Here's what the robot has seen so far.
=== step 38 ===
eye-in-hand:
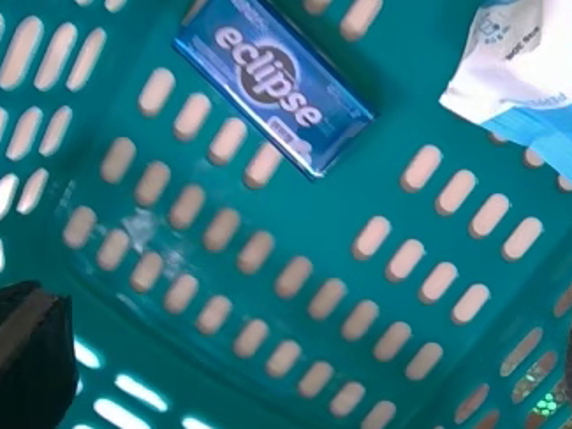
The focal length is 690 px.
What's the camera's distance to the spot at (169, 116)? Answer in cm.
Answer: The camera is 30 cm from the spot at (169, 116).
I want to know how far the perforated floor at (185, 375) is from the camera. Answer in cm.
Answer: Roughly 32 cm.
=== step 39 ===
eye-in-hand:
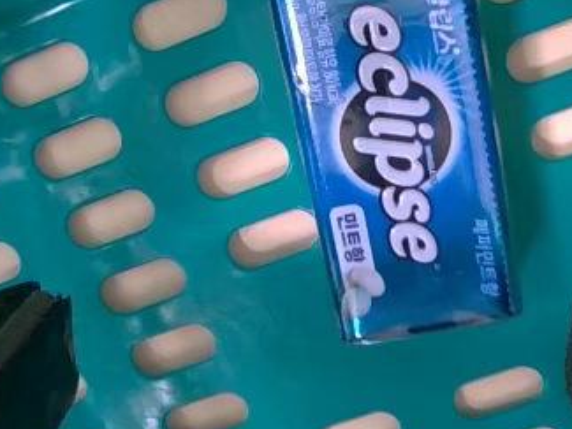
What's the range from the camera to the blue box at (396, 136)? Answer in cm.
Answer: I'd estimate 13 cm.
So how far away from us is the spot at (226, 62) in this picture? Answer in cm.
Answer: I'd say 16 cm.
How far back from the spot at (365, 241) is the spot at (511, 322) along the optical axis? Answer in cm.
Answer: by 2 cm
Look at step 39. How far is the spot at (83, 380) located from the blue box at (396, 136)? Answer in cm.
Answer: I'd say 11 cm.
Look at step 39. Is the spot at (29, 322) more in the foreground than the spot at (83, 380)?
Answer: yes
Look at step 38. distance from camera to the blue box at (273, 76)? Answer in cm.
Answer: About 27 cm.
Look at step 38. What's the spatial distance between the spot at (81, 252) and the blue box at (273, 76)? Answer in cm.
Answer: Best guess: 13 cm.
